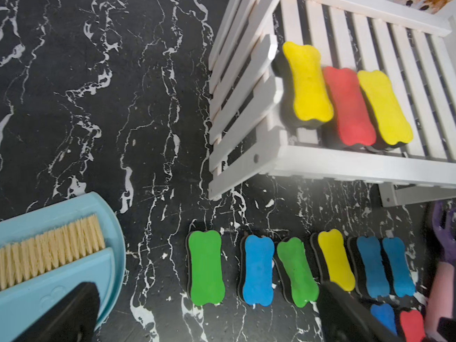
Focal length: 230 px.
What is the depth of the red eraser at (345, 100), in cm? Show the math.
Real size ≈ 6.6 cm
Edges: (335, 68), (360, 144)
Apparent size = √((360 − 335)² + (144 − 68)²) = 80 px
Distance = focal length × real size / apparent size = 230 × 6.6 / 80 = 19.0 cm
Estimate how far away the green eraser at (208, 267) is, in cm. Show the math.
Real size ≈ 3.6 cm
Edges: (189, 269), (221, 266)
Apparent size = √((221 − 189)² + (269 − 266)²) = 32 px
Distance = focal length × real size / apparent size = 230 × 3.6 / 32 = 25.9 cm
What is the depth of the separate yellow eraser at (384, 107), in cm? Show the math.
Real size ≈ 6.8 cm
Edges: (368, 71), (400, 142)
Apparent size = √((400 − 368)² + (142 − 71)²) = 78 px
Distance = focal length × real size / apparent size = 230 × 6.8 / 78 = 20.1 cm
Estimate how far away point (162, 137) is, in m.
0.308
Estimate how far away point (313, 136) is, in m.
0.201
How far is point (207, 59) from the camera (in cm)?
36.2
